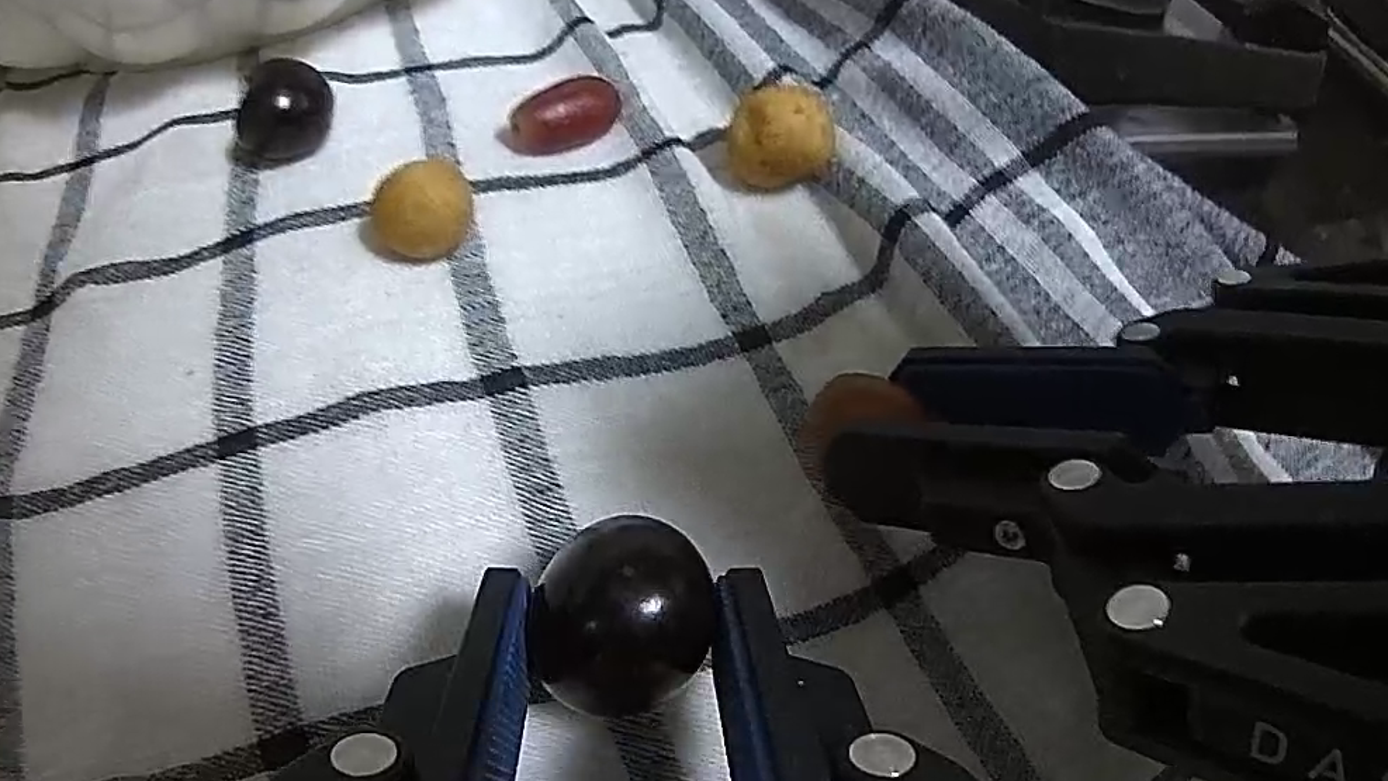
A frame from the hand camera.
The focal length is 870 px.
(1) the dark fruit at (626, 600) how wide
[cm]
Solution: Best guess: 2.7 cm.
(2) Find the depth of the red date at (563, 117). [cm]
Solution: Close to 21.8 cm.
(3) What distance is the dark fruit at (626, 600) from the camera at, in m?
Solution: The depth is 0.107 m.
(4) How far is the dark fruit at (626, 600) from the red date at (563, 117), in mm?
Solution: Around 146 mm.
